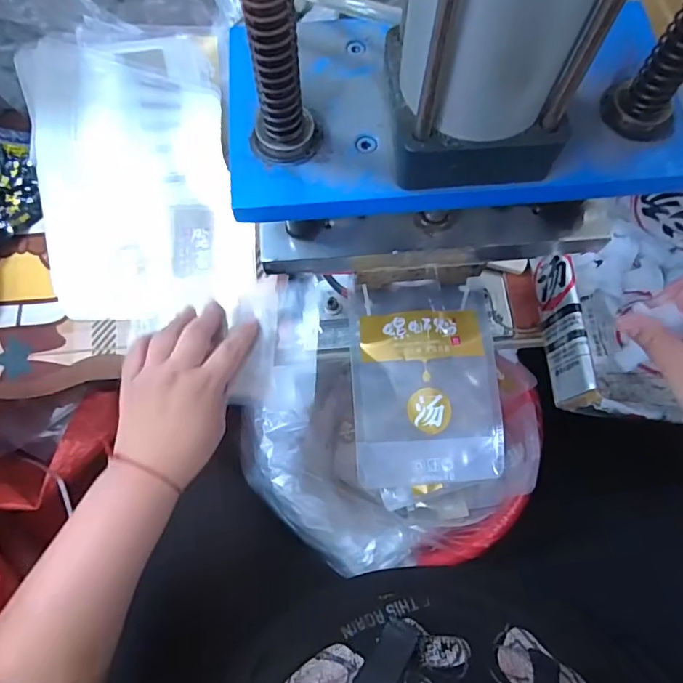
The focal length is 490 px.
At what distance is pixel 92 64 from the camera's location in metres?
0.482

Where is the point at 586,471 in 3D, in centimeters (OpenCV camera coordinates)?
(25.1, 13.3, 49.7)

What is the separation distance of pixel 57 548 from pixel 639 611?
48.0 cm

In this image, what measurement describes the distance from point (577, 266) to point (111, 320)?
44.6 centimetres

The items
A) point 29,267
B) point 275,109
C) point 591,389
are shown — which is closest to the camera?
point 275,109

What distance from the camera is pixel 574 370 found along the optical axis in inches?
15.71

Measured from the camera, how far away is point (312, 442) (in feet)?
1.981

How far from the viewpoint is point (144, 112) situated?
1.616 feet

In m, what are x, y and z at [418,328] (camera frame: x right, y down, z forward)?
(0.063, -0.010, 0.392)

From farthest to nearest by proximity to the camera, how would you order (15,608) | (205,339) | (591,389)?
(205,339), (591,389), (15,608)

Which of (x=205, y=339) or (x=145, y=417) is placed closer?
(x=145, y=417)

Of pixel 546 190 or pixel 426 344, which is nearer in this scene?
pixel 546 190

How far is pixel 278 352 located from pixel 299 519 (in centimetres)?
22.9

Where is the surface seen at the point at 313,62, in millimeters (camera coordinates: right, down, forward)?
(-15, -153, 266)

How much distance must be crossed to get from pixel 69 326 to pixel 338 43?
357 mm

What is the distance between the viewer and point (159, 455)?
0.382m

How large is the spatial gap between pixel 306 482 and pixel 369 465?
239mm

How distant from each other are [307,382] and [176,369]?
0.771 ft

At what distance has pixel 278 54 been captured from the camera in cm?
19.7

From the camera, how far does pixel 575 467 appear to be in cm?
51.0

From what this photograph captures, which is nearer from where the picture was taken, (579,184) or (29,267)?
(579,184)

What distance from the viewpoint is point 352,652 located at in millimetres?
355

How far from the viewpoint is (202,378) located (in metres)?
0.405
